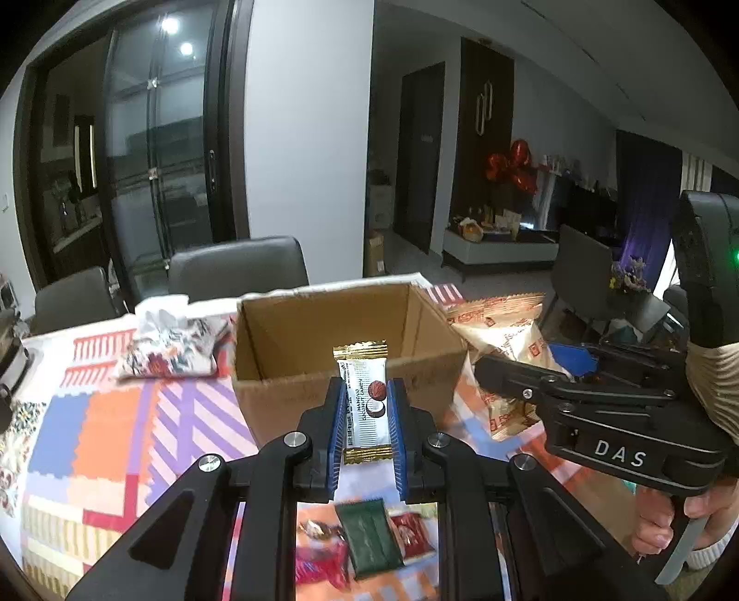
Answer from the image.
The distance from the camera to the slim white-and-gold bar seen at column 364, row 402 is 0.124 m.
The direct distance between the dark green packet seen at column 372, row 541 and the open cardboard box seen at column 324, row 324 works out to 0.277 m.
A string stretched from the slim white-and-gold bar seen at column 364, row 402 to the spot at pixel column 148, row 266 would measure 1.700 m.
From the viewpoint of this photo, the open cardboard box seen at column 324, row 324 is 0.381 m away.
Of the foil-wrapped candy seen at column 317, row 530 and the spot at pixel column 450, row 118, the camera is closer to the foil-wrapped candy seen at column 317, row 530.
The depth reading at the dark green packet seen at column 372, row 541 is 0.222 m.
